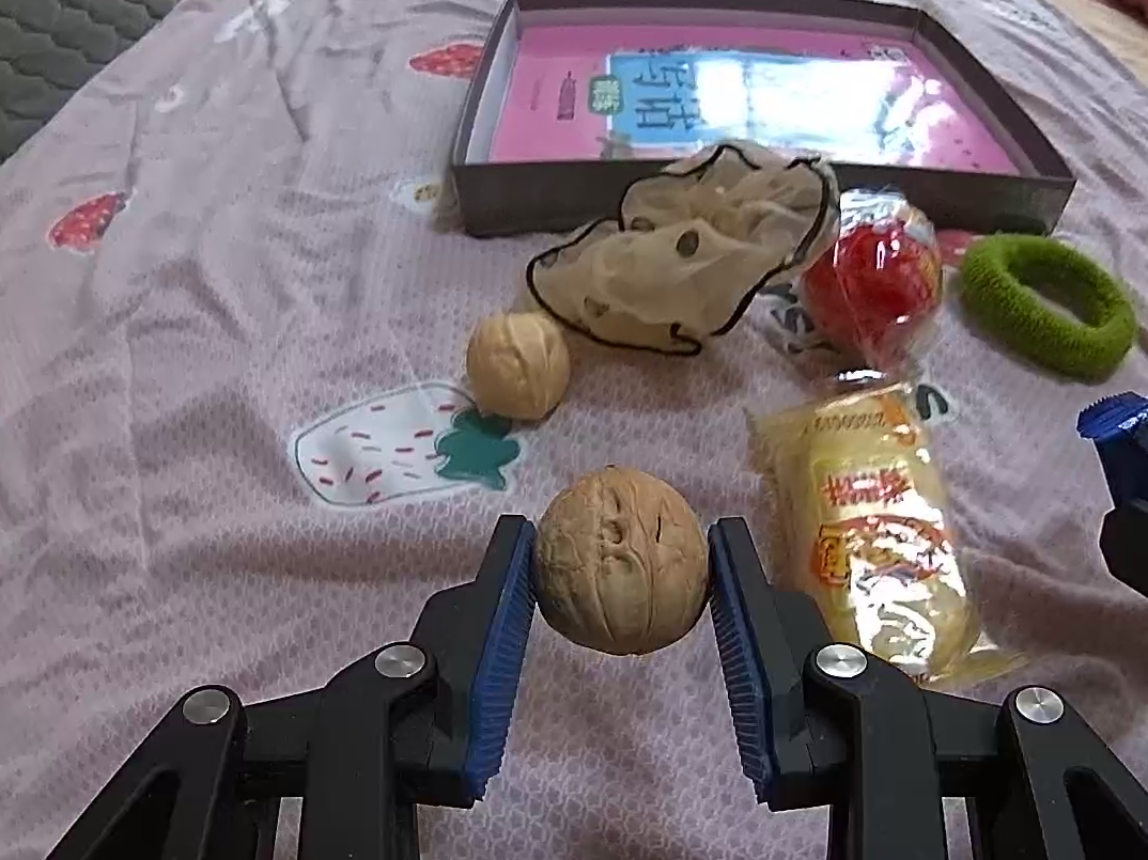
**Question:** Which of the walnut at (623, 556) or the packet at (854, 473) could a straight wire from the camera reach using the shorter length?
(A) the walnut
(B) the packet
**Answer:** (A)

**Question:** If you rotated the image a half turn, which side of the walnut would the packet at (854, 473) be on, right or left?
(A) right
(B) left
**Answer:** (B)

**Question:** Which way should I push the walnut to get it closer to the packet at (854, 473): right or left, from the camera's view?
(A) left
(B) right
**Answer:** (B)

